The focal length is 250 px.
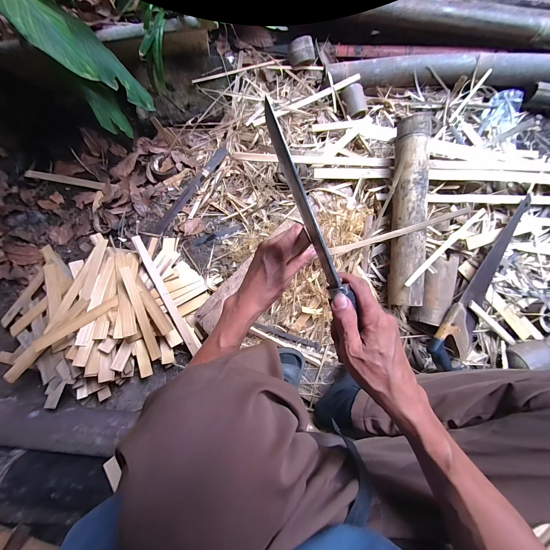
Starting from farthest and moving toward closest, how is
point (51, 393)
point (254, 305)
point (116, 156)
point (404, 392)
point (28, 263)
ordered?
point (116, 156) > point (28, 263) > point (51, 393) > point (254, 305) > point (404, 392)

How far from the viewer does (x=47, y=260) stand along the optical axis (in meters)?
0.653

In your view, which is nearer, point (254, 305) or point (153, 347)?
point (254, 305)

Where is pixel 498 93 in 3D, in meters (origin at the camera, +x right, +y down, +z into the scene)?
(0.658, -0.535, 0.745)

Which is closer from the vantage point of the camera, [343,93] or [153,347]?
[153,347]

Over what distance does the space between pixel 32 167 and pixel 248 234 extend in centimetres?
74.0

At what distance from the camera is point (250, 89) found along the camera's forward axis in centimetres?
80.0

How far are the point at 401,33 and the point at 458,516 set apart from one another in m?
1.111

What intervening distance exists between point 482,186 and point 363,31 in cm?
59.1

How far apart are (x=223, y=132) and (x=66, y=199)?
0.524 m

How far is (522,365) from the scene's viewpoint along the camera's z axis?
23.36 inches

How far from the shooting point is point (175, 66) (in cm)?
71.2

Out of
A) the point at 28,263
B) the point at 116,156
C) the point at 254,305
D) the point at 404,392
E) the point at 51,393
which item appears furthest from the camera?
the point at 116,156

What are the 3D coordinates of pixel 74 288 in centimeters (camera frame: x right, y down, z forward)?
(-48.7, 3.3, 61.3)

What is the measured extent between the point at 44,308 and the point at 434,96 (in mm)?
1250

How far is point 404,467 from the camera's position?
0.363 metres

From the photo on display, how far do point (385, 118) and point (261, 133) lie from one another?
38.8 cm

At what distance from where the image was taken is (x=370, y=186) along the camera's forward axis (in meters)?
0.671

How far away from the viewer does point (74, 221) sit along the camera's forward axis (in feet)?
2.500

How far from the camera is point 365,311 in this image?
266mm

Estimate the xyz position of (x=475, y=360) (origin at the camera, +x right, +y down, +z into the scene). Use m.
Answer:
(0.505, 0.214, 0.635)

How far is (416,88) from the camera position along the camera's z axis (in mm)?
777

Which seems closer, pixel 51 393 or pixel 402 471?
pixel 402 471
